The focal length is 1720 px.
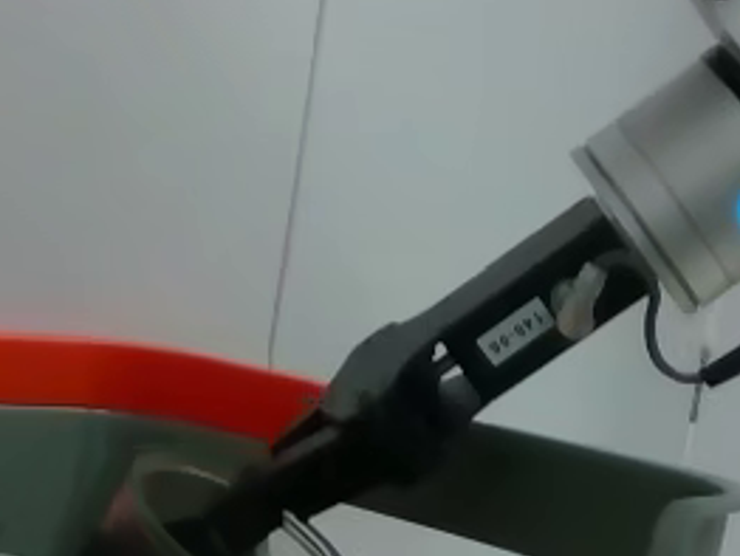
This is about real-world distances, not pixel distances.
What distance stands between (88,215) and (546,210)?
0.301 meters

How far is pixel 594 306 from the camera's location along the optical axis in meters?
0.487

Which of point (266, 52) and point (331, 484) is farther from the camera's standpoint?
point (266, 52)

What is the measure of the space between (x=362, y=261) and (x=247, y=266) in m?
0.075

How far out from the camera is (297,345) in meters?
0.707

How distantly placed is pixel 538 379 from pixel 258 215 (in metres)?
0.240

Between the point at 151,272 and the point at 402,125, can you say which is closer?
the point at 151,272

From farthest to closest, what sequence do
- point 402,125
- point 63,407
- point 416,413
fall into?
point 402,125
point 63,407
point 416,413

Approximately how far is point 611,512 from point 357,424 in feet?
0.265

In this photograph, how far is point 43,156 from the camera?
0.585 meters

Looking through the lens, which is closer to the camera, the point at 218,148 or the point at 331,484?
the point at 331,484

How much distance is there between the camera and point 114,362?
601mm

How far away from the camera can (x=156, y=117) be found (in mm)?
625

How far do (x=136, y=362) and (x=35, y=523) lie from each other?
6.7 cm

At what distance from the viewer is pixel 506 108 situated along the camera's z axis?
0.803 m

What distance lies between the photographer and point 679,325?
38.57 inches

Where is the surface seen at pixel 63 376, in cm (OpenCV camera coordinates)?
(-10.6, 3.4, 59.0)

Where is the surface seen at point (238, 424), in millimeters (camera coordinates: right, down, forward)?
(-45, 51, 590)

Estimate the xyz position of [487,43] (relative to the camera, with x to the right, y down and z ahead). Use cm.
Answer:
(5.1, -10.3, 78.2)

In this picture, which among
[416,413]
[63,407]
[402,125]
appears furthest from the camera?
[402,125]

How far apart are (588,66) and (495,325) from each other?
388 mm

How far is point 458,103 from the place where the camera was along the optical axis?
771 mm

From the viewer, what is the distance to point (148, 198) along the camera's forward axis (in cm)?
62.7
